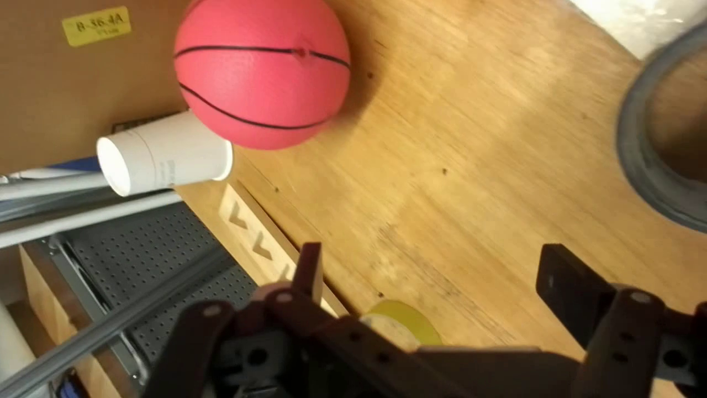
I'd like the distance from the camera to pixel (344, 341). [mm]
89 millimeters
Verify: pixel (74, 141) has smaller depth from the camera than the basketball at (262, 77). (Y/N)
N
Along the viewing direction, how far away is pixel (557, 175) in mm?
248 millimeters
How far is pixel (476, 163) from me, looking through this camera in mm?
277 millimeters
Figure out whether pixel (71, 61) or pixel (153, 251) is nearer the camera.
Pixel (71, 61)
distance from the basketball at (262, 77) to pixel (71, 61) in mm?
201 millimeters
